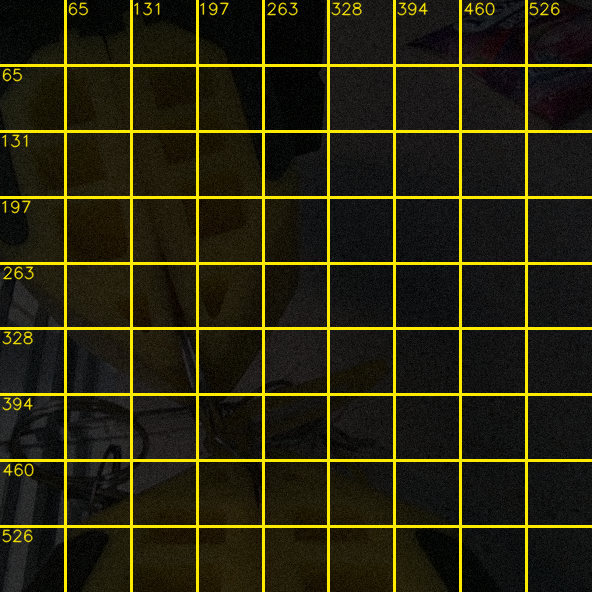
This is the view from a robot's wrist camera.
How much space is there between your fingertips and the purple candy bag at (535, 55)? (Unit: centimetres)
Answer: Roughly 44.2 cm
